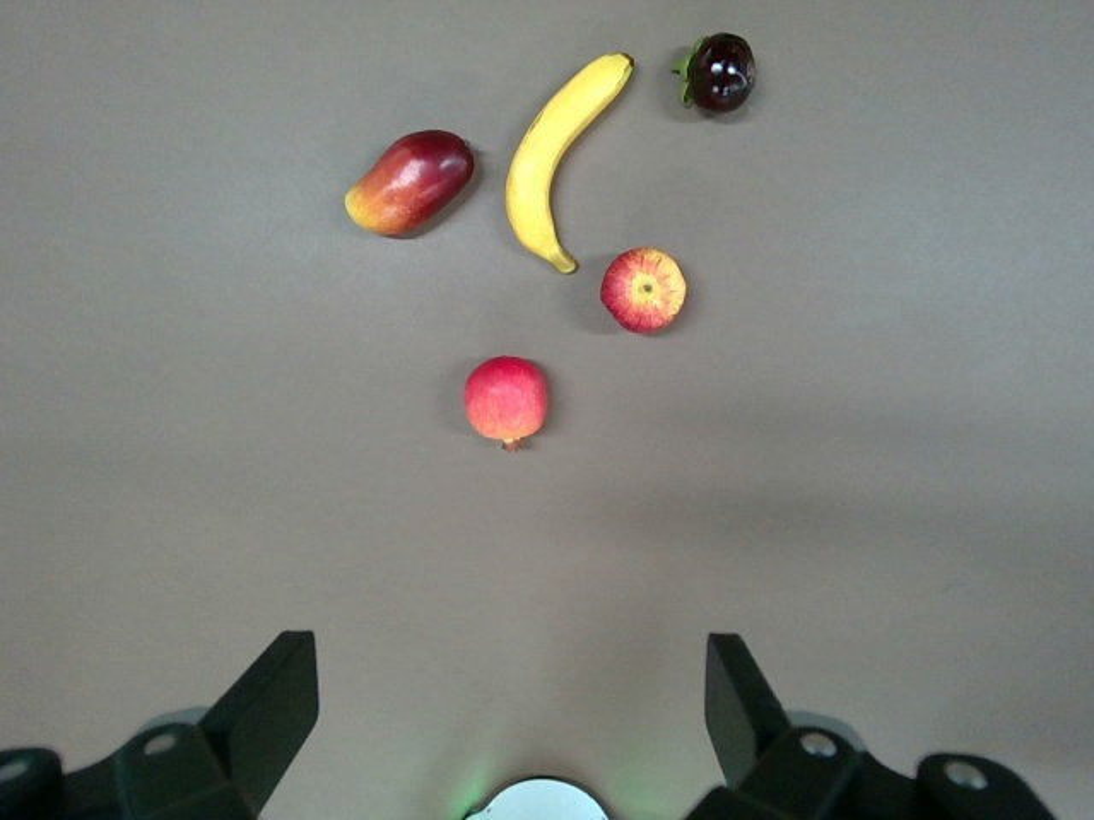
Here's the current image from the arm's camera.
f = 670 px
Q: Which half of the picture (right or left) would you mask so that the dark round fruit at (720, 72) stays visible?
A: left
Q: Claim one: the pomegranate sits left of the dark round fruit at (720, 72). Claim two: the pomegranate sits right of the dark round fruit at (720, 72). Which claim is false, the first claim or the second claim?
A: the second claim
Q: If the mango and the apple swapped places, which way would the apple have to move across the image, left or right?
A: left
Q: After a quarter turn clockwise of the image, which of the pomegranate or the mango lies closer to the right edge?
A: the mango
